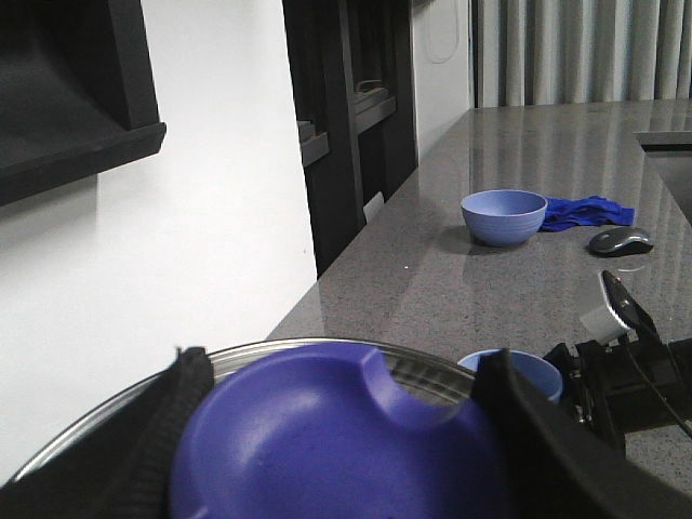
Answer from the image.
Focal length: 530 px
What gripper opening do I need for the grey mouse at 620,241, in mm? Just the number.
47
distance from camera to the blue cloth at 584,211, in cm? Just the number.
99.1
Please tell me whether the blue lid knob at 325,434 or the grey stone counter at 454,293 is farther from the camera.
grey stone counter
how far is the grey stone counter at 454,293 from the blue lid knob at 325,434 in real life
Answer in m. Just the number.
0.700
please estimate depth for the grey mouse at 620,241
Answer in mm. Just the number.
847
